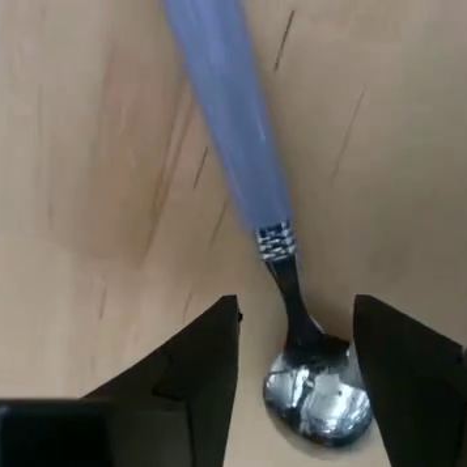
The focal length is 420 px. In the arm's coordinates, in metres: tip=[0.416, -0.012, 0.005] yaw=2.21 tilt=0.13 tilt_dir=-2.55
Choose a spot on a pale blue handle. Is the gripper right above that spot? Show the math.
Pale blue handle: pixel (233, 119)
Where the gripper would land: (303, 306)
Gap right in the picture ≈ -0.016 m
Gap up in the picture ≈ 0.047 m
Picture right, in the arm's axes = (cos(yaw), sin(yaw)) = (cos(2.21), sin(2.21)) = (-0.597, 0.803)
Picture up, in the arm's axes = (-sin(yaw), cos(yaw)) = (-0.803, -0.597)
Move = gap right × picture right + gap up × picture up = -0.016 × (-0.597, 0.803) + 0.047 × (-0.803, -0.597) = (-0.028, -0.041) m
Target = tip + move = (0.416, -0.012) + (-0.028, -0.041) = (0.388, -0.053) m
Distance to move = √((-0.028)² + (-0.041)²) = 0.050 m
Lined up (within 0.02 m)? 0.050 ≥ 0.02, so no
